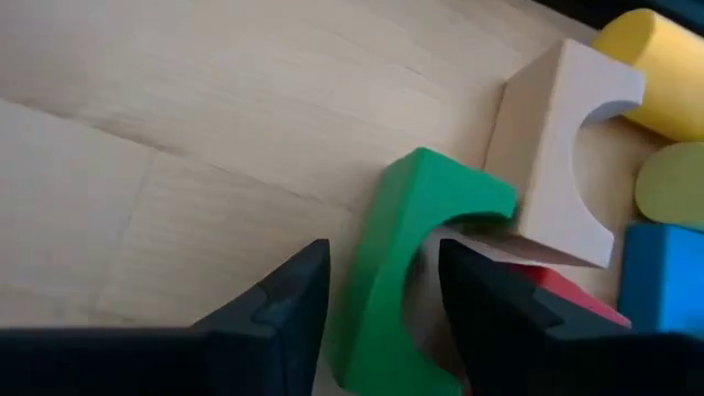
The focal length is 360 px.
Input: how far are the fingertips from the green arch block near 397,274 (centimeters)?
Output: 1.8
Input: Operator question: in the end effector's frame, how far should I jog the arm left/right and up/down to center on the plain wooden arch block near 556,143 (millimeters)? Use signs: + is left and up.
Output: (-51, 33)
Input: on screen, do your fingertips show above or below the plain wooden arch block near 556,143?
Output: below
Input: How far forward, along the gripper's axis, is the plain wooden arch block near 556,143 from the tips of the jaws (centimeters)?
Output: 1.0
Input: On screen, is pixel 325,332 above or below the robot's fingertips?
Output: below
